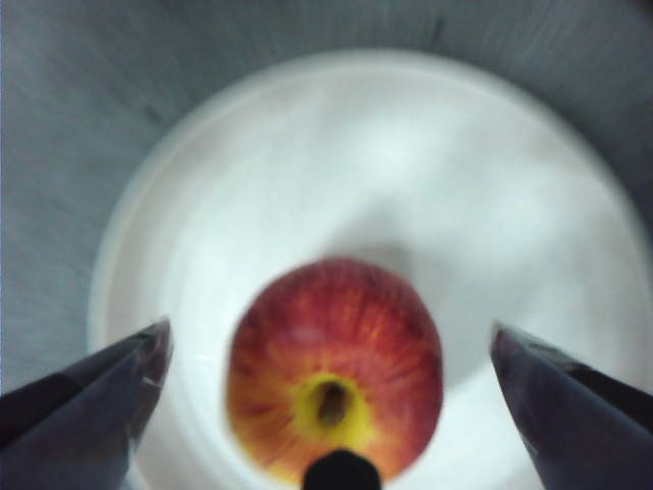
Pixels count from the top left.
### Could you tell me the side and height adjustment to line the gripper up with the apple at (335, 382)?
Right by 0.0 in / down by 0.3 in.

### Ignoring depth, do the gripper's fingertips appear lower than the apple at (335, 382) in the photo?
No.

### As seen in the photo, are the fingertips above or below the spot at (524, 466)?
Above.

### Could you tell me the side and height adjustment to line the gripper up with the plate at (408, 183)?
Right by 1.1 in / up by 1.2 in.

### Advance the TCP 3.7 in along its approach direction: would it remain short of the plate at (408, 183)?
No.

